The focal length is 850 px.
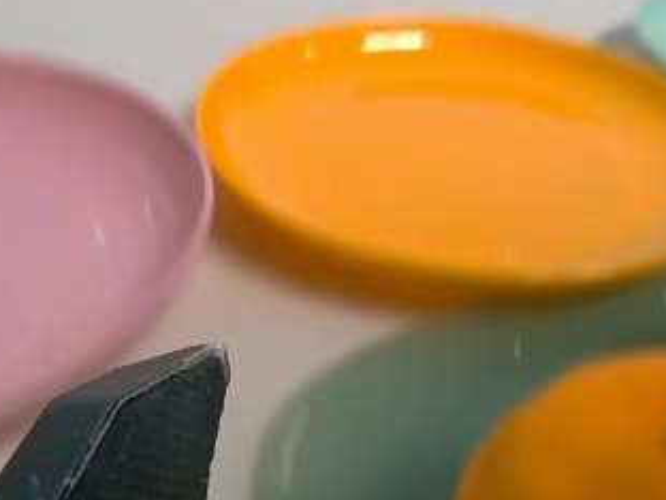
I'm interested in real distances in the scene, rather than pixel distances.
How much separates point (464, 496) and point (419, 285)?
0.10m

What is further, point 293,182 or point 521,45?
point 521,45

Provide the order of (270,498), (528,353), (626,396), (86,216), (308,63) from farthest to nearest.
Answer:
(308,63) > (86,216) > (528,353) > (270,498) > (626,396)

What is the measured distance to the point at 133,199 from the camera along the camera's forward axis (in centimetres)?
26.9

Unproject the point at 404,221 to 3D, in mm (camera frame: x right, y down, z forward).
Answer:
(23, -9, 270)

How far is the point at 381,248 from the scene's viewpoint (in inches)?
9.23

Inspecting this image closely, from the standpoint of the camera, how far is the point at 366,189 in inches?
11.27

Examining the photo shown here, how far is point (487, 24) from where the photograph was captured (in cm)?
38.1

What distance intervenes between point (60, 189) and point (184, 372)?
199 mm

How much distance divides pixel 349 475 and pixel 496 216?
11.9 centimetres

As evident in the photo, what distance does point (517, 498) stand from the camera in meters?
0.13

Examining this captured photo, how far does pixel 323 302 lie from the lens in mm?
240

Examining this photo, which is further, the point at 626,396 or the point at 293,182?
the point at 293,182

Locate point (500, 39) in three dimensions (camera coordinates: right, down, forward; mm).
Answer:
(76, -95, 378)

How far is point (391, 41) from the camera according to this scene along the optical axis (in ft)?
1.22

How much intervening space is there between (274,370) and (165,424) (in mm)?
133

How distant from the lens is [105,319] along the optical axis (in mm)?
222

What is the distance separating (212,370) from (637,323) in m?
0.17

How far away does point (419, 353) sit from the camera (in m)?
0.22

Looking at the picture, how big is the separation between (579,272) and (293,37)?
17.4cm

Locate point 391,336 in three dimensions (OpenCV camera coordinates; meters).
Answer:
(0.016, 0.024, 0.228)

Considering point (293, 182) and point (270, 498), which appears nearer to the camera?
point (270, 498)

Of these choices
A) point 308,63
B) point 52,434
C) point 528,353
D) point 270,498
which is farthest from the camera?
point 308,63
